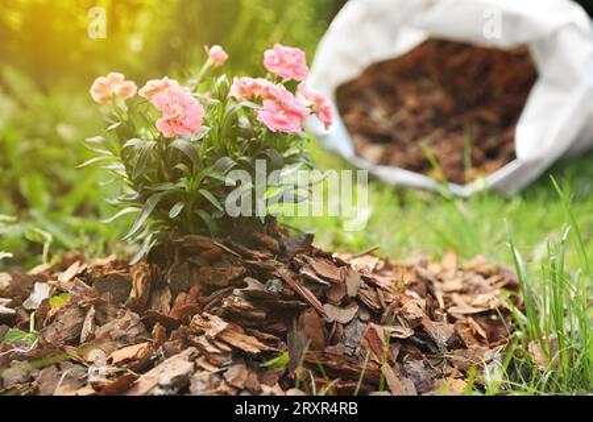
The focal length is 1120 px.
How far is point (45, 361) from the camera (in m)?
0.885
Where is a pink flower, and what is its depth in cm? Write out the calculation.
Location: (178, 112)
Opposite edges: (165, 90), (191, 133)
Apparent size = √((191 - 165)² + (133 - 90)²) = 50 px
Actual size ≈ 4.2 cm
Distance from the camera = focal length · actual size / apparent size = 1120 · 4.2 / 50 = 94.1 cm
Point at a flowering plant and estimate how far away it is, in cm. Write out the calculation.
Location: (203, 140)
Opposite edges: (113, 201), (316, 92)
Apparent size = √((316 - 113)² + (201 - 92)²) = 230 px
Actual size ≈ 19.9 cm
Distance from the camera = focal length · actual size / apparent size = 1120 · 19.9 / 230 = 96.9 cm
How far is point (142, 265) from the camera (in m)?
0.987
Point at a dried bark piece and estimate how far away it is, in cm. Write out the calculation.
Location: (227, 334)
Opposite edges: (193, 318), (272, 350)
Apparent size = √((272 - 193)² + (350 - 318)²) = 85 px
Actual size ≈ 6.7 cm
Distance from the camera = focal length · actual size / apparent size = 1120 · 6.7 / 85 = 88.3 cm
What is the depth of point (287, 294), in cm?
92.1
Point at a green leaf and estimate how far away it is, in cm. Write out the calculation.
Location: (144, 214)
Opposite edges: (127, 239), (160, 193)
Apparent size = √((160 - 127)² + (239 - 193)²) = 57 px
Actual size ≈ 4.8 cm
Distance from the camera = focal length · actual size / apparent size = 1120 · 4.8 / 57 = 94.3 cm
